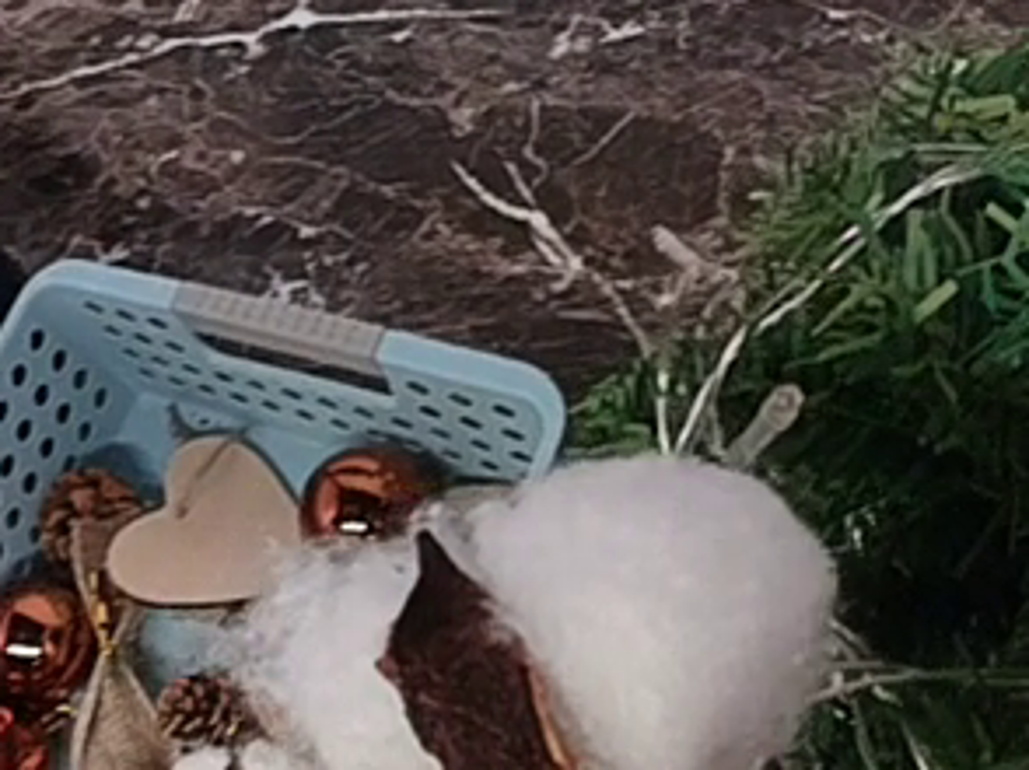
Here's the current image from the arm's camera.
If the image were rotated 90 degrees counterclockwise, would the wooden heart be above or below the cotton boll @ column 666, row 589?
[1] below
[2] above
Answer: [1] below
Suppose the robot picks up the cotton boll, then the wooden heart. Which way does its hand move between the picks, left or right?
[1] right
[2] left
Answer: [2] left
Moving straight from the camera at a steady speed, which of the cotton boll or the wooden heart would be reached later?
[1] the cotton boll
[2] the wooden heart
Answer: [2] the wooden heart
